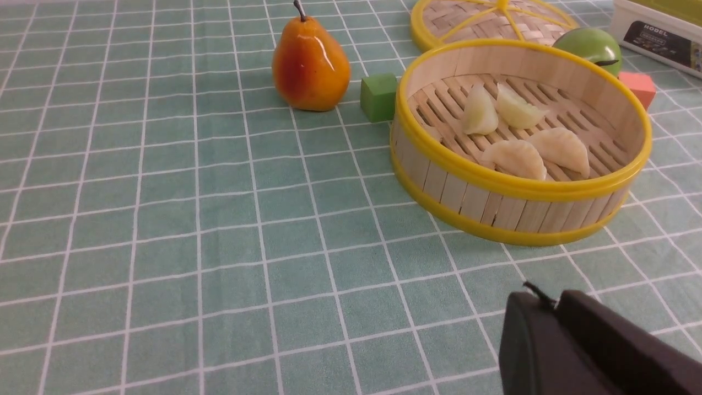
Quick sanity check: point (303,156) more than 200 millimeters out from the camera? yep
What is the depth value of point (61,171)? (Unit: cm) 44.9 centimeters
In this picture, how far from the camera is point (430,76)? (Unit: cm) 51.7 centimeters
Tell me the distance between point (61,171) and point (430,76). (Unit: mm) 362 millimeters
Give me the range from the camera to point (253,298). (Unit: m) 0.366 meters
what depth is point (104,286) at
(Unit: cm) 36.7 centimeters
